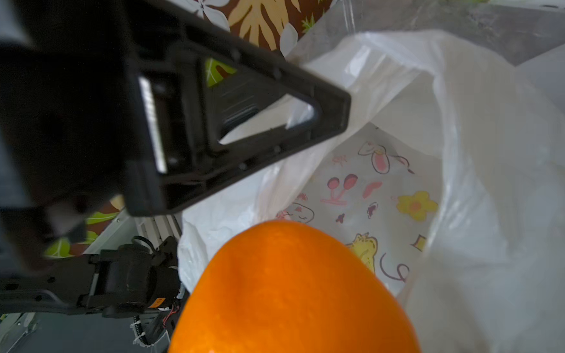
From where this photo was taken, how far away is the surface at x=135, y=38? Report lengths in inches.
2.4 in

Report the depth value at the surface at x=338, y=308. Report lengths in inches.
1.9 in

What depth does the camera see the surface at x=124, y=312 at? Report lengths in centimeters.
30.1 cm

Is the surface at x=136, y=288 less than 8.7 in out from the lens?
no

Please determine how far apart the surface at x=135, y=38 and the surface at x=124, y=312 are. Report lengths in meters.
0.366 m

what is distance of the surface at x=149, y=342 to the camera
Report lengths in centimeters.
37.8 cm

